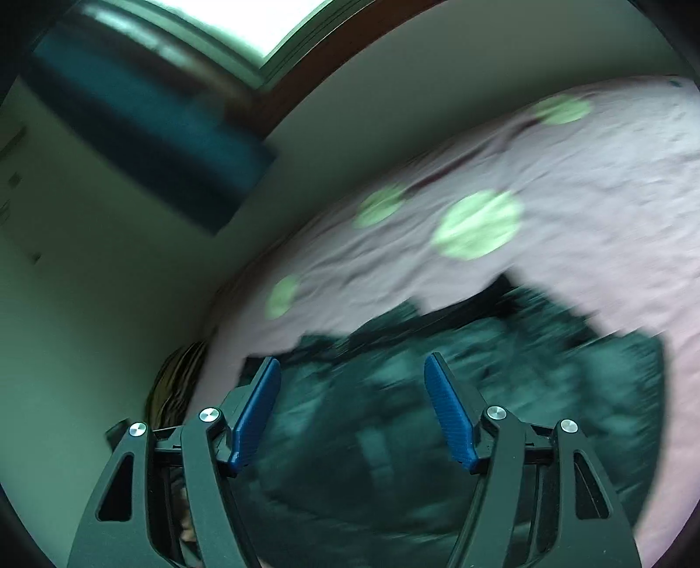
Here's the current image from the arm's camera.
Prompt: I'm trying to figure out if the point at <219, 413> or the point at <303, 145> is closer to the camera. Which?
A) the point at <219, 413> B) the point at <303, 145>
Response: A) the point at <219, 413>

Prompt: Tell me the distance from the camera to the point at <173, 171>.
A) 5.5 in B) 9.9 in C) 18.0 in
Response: C) 18.0 in

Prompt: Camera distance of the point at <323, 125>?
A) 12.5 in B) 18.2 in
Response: B) 18.2 in

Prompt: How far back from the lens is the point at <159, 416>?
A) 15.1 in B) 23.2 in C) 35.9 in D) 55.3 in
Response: B) 23.2 in

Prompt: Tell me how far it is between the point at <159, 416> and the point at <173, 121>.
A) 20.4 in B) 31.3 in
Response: B) 31.3 in

